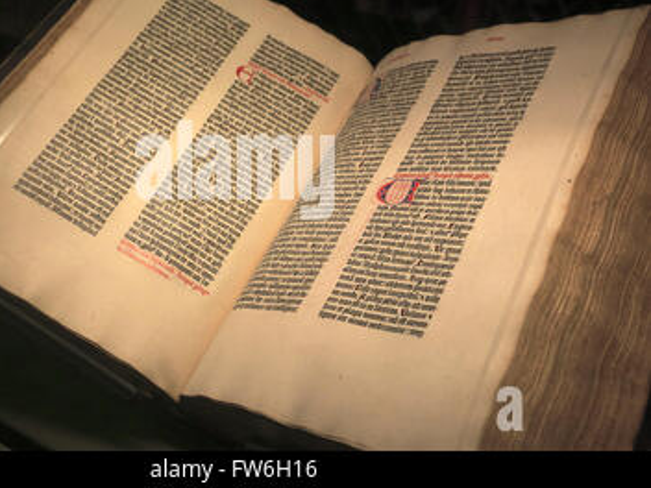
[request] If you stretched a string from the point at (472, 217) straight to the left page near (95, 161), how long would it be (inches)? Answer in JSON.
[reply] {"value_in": 14.3}
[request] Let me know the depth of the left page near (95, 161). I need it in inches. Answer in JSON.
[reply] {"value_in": 36.0}
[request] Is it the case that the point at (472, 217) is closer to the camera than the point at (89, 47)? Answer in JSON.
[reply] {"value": true}
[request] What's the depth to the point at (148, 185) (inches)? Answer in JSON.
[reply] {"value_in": 36.0}
